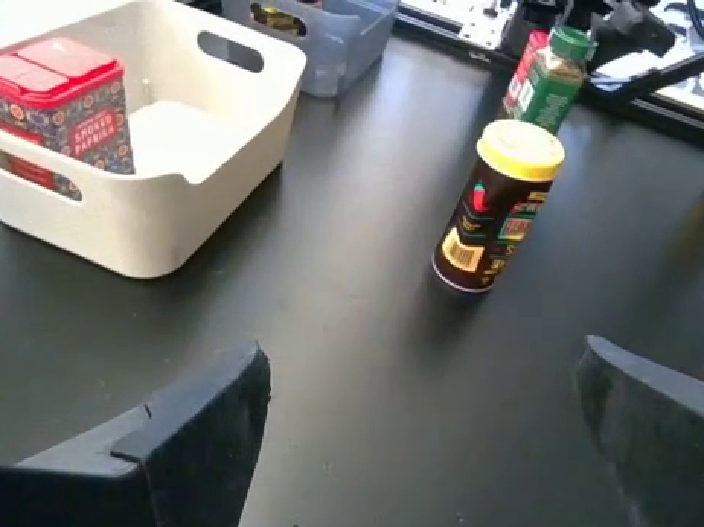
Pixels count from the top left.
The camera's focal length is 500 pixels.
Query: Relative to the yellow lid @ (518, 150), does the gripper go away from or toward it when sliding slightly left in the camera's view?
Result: away from
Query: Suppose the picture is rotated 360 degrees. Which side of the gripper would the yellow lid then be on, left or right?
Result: right
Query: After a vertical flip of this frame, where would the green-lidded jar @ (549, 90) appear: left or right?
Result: right
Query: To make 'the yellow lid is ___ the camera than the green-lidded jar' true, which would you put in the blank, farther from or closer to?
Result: closer to
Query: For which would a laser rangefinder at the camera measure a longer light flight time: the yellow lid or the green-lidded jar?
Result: the green-lidded jar
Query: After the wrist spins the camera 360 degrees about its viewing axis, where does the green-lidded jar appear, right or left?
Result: right
